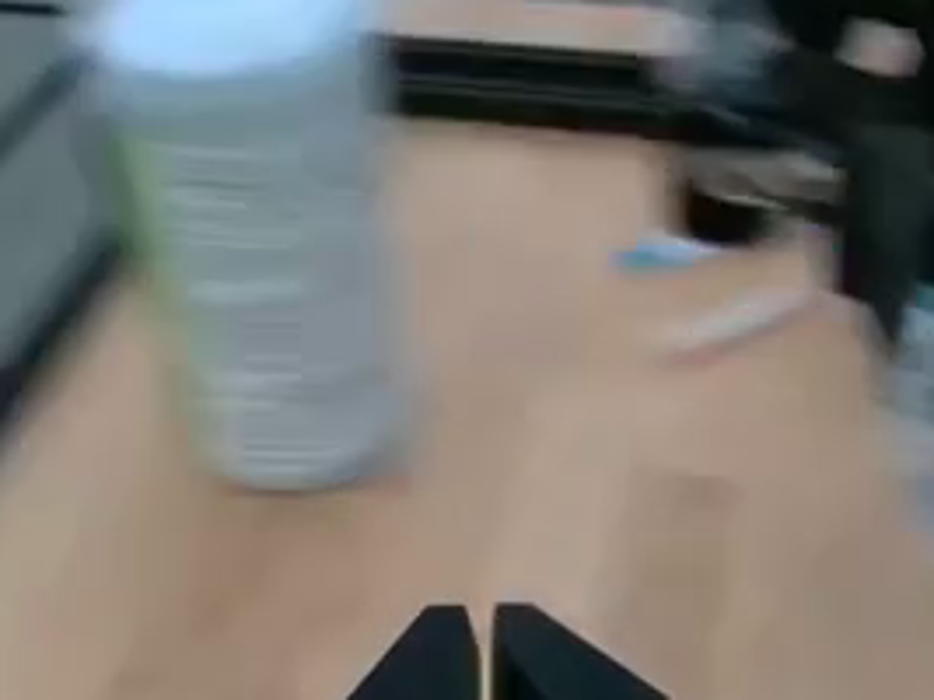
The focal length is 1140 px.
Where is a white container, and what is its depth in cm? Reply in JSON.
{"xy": [229, 43], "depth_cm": 37.6}
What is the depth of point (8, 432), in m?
0.56
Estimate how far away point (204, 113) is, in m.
0.38
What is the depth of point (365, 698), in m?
0.08
